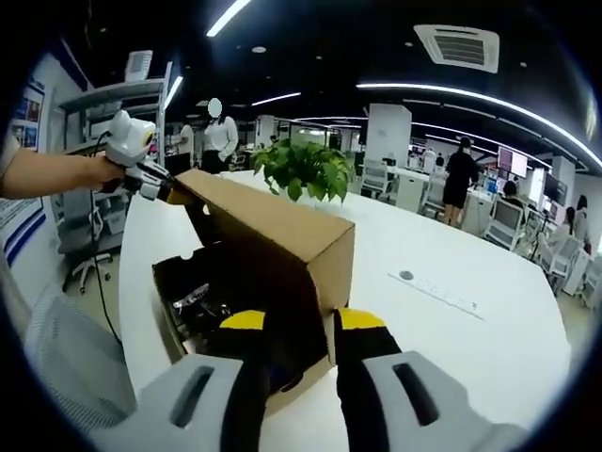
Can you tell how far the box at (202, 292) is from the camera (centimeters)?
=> 31.1 centimeters
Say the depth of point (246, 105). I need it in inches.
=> 222.8 inches
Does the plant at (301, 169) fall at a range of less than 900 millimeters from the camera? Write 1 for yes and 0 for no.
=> 1
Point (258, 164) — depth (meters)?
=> 0.672 meters
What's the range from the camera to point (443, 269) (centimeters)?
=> 45.8 centimeters
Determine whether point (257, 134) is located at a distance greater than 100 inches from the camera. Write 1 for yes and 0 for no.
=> 1
